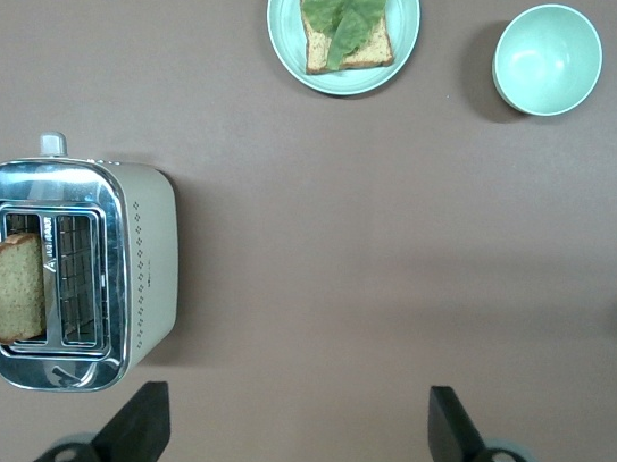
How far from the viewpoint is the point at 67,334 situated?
1.569 feet

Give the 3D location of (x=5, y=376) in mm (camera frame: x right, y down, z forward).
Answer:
(-328, 158, 483)

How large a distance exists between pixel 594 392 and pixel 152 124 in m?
0.759

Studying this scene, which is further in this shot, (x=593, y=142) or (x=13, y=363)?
(x=593, y=142)

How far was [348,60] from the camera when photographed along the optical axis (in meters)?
0.580

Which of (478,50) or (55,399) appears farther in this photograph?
(55,399)

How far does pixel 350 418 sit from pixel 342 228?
28.9 cm

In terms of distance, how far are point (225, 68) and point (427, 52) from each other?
27.6cm

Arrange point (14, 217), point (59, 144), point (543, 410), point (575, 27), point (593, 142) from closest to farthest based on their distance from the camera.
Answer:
point (14, 217), point (59, 144), point (575, 27), point (593, 142), point (543, 410)

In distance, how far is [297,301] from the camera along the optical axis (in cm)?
64.0

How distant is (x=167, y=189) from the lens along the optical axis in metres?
0.595

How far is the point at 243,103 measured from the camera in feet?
2.015

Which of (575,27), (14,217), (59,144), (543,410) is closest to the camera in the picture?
(14,217)

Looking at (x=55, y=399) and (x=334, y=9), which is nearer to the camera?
(x=334, y=9)

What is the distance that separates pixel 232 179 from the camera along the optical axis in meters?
0.625

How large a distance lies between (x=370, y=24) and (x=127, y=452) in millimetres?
571

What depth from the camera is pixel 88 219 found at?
47.1 centimetres

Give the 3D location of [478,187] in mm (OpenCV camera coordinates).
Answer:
(241, -61, 614)

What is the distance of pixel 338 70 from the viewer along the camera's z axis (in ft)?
1.943

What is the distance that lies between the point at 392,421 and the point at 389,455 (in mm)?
57

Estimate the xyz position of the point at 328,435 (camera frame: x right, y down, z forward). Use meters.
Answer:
(0.032, 0.312, 0.660)

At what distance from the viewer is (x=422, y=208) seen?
2.033 ft

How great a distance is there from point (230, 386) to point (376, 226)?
32.3 centimetres
